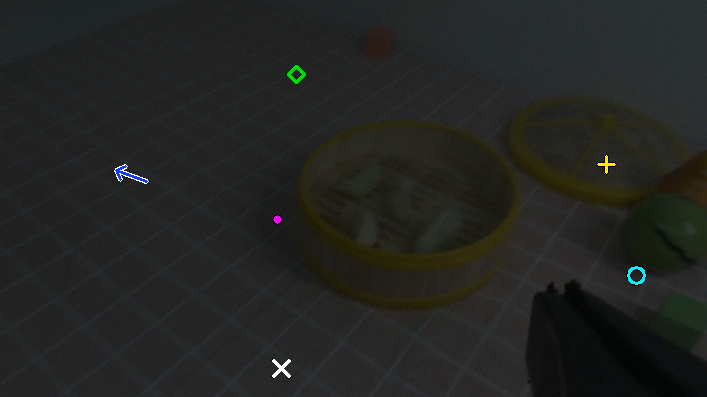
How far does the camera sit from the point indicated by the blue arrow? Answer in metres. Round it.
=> 0.61 metres
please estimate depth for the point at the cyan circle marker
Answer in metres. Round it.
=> 0.49 metres
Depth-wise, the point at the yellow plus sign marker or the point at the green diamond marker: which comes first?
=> the point at the yellow plus sign marker
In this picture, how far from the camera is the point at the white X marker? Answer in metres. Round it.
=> 0.41 metres
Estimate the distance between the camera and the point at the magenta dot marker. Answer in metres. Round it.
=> 0.55 metres
